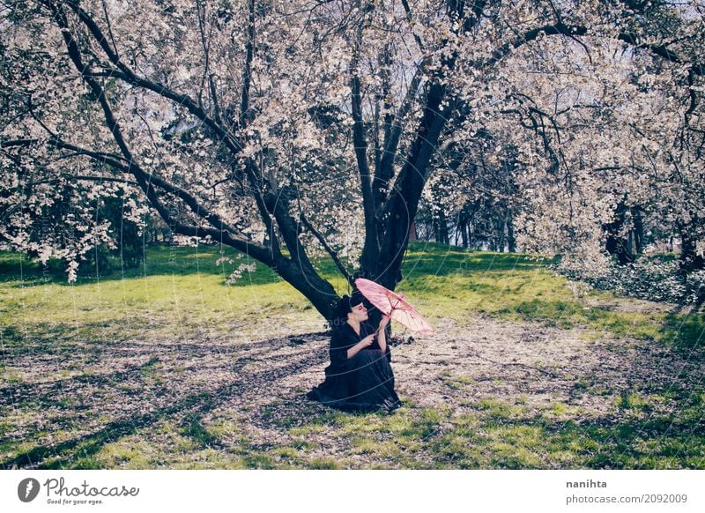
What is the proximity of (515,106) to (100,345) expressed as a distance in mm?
8677

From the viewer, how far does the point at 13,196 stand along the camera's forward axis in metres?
8.39

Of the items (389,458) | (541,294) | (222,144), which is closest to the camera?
(389,458)

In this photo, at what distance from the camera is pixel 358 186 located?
1030 centimetres

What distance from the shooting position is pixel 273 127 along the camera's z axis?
848 centimetres

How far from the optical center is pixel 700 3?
21.8 ft

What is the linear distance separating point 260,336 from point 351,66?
581 cm

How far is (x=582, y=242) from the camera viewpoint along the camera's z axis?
32.0 ft

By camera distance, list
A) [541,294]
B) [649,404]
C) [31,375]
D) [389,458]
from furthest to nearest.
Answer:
1. [541,294]
2. [31,375]
3. [649,404]
4. [389,458]

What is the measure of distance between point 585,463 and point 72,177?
808cm

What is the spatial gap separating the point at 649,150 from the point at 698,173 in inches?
29.2

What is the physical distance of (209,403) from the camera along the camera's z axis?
6977 millimetres

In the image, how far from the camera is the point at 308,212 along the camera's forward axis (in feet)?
34.8

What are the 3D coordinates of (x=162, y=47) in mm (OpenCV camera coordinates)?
(-3162, -3484, 8477)

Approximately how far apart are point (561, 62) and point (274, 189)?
4957 millimetres

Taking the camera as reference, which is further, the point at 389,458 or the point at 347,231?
the point at 347,231

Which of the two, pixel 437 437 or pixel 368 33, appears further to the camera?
pixel 368 33

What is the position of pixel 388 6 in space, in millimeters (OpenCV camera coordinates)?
(512, -3582, 7301)

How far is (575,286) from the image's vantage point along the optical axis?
11570 mm

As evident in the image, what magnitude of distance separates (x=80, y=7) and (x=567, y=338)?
9.86m

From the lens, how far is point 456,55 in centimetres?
689

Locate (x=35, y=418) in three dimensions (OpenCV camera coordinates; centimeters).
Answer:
(-399, 204, 641)

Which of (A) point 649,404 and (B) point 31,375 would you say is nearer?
(A) point 649,404
